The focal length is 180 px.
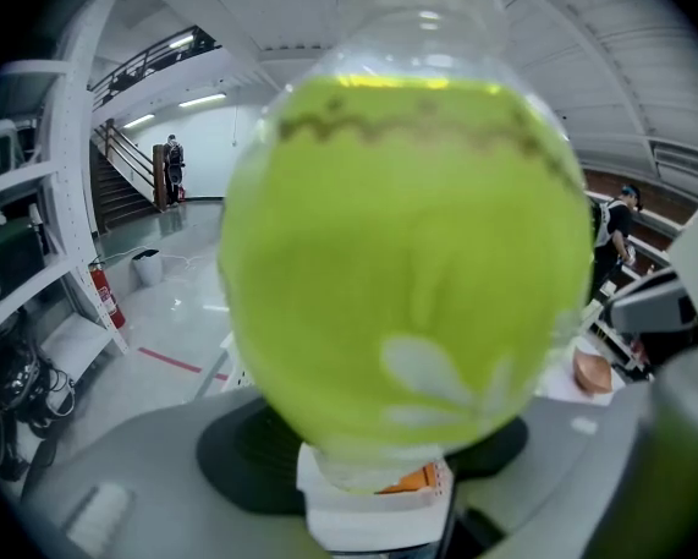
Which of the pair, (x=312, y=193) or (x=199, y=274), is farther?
(x=199, y=274)

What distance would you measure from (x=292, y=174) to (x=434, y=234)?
58 millimetres

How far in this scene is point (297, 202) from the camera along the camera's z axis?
0.212 feet

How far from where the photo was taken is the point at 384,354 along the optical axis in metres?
0.061

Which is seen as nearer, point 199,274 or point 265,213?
point 265,213

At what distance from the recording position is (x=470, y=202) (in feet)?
0.188

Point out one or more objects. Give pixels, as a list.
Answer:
- bottle (408, 266)

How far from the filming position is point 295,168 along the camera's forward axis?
0.065m

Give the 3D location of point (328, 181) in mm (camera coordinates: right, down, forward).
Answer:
(-8, -36, 64)

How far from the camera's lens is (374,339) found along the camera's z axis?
2.42 inches

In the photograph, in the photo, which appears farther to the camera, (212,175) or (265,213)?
(212,175)

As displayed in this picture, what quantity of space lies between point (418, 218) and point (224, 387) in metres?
0.275

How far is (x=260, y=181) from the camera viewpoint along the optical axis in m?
0.067

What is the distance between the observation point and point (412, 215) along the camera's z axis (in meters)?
0.061

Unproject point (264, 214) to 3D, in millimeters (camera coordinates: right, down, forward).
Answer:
(-32, -25, 66)

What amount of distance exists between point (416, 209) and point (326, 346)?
5.9 centimetres

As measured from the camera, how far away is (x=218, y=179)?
3464mm
